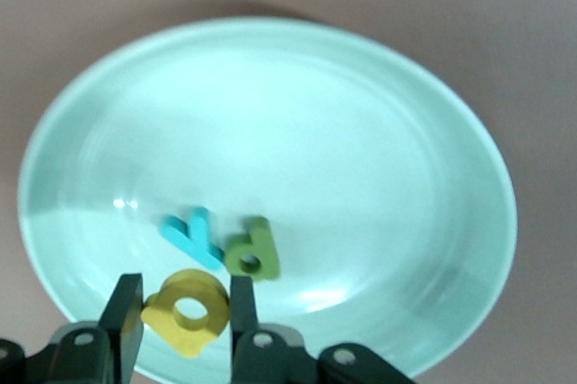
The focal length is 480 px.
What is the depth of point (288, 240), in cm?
21.9
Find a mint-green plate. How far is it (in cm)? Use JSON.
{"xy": [299, 123], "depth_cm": 19.0}
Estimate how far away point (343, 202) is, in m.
0.204
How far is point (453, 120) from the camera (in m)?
0.165
